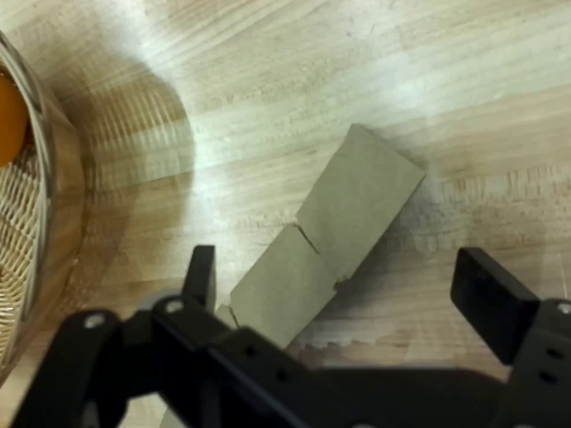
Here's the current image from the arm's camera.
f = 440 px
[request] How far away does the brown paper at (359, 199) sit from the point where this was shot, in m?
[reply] ~0.17 metres
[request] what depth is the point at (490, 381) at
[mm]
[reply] ~94 millimetres
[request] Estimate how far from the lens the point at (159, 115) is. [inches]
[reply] ~9 inches
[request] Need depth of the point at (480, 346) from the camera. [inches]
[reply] ~7 inches
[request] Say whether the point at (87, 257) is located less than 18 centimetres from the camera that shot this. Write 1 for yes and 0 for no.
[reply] 0
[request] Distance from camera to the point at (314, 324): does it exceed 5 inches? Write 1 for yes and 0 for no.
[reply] 1
